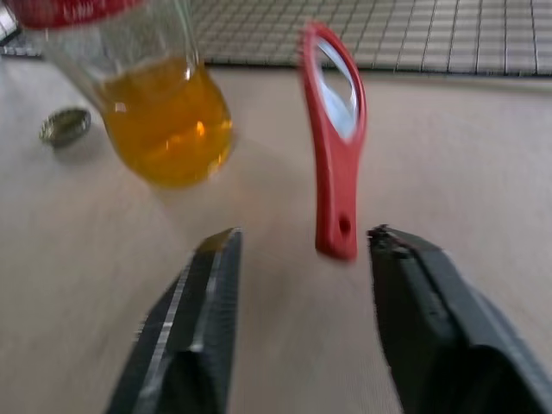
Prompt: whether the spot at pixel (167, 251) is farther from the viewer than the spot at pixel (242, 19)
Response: no

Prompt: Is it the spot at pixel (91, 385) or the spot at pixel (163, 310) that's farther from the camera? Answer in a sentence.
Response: As for the spot at pixel (91, 385) and the spot at pixel (163, 310), the farther away is the spot at pixel (91, 385).

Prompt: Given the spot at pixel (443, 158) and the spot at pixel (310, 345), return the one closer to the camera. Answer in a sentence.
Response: Of the spot at pixel (443, 158) and the spot at pixel (310, 345), the lower depth value goes to the spot at pixel (310, 345).

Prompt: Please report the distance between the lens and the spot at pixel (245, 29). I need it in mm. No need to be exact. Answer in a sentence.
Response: The range from the camera to the spot at pixel (245, 29) is 241 millimeters.

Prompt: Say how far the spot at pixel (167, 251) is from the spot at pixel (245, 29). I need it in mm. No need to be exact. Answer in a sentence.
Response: The straight-line distance between the spot at pixel (167, 251) and the spot at pixel (245, 29) is 177 millimeters.

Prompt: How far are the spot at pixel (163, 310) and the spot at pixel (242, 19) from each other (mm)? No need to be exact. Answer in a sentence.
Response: From the spot at pixel (163, 310) to the spot at pixel (242, 19) it is 245 millimeters.

